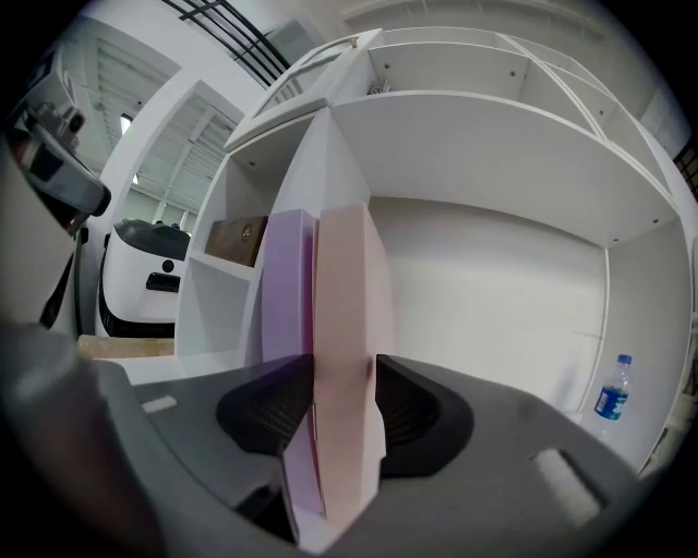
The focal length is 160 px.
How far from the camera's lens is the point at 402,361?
83 mm

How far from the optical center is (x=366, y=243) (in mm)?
110

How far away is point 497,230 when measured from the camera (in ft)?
0.96

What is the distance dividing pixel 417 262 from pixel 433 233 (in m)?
0.08

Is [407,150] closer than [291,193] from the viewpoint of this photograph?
No

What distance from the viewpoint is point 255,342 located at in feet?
0.51

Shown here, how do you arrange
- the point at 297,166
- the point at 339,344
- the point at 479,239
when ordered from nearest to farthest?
the point at 339,344
the point at 297,166
the point at 479,239

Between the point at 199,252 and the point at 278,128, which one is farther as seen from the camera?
the point at 199,252

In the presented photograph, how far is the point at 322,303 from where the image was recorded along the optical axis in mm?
109

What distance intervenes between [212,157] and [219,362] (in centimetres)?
330.2

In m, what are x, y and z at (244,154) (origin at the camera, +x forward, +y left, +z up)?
(0.275, 0.223, 0.264)

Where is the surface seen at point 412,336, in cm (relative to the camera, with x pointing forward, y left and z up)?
(34.1, -14.5, -13.5)

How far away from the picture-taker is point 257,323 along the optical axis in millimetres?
156

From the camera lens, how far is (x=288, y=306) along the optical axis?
0.398 feet

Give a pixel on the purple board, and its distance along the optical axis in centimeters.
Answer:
(286, 305), 12.2 centimeters

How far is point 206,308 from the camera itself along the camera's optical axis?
12.30 inches

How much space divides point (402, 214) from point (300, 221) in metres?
0.33

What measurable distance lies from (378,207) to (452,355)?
39.8 centimetres

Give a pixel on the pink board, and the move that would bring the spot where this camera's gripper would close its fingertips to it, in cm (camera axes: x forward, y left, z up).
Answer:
[343, 328], offset (-0.4, -0.4, 1.9)
